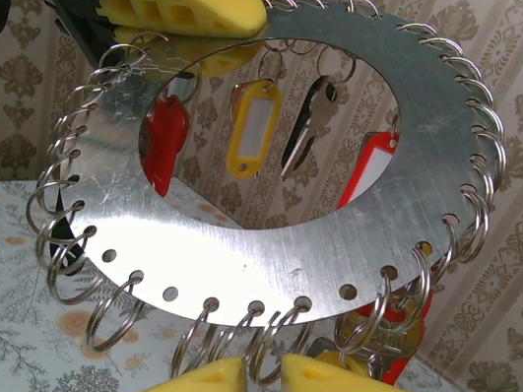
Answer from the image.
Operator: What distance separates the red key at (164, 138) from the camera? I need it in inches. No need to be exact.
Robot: 6 inches.
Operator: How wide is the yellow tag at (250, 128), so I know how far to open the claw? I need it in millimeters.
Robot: 19 millimeters.
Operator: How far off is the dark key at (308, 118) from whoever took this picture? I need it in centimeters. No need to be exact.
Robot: 17 centimeters.
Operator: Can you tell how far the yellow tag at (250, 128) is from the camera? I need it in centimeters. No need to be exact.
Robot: 19 centimeters.
